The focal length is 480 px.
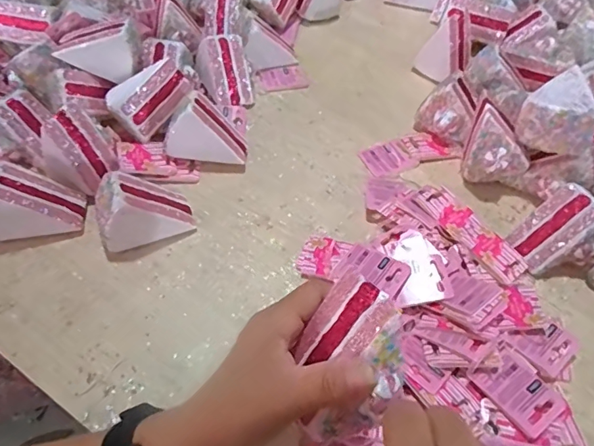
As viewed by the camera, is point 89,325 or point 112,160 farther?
point 112,160

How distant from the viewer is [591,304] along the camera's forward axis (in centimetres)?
47.3

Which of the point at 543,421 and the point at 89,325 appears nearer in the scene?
the point at 543,421

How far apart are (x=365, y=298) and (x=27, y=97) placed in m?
0.469

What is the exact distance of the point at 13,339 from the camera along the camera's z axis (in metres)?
0.423

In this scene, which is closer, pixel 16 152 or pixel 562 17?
pixel 16 152

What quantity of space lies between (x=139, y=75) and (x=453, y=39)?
0.399m

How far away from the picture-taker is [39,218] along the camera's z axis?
0.476 meters

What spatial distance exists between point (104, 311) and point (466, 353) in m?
0.321

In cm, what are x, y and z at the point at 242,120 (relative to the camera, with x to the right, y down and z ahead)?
(-6.9, -12.9, 60.6)

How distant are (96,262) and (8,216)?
0.311ft

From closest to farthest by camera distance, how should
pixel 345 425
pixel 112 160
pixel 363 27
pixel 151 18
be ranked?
pixel 345 425 → pixel 112 160 → pixel 151 18 → pixel 363 27

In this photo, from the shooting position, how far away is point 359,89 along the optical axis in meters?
0.671

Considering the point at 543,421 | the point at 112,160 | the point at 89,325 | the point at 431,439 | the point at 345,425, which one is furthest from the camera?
the point at 112,160

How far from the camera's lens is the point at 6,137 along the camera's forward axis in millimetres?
515

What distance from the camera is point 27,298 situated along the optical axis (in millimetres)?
448

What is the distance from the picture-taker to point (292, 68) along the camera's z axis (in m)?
0.678

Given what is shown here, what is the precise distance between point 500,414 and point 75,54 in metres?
0.558

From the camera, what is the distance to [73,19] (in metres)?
0.590

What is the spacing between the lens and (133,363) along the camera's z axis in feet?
1.353

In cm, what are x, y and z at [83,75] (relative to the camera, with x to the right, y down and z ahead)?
(-24.7, -17.1, 55.4)

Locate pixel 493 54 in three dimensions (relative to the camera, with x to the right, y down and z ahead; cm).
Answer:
(24.5, -21.0, 60.6)

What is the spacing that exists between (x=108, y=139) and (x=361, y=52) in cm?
39.6
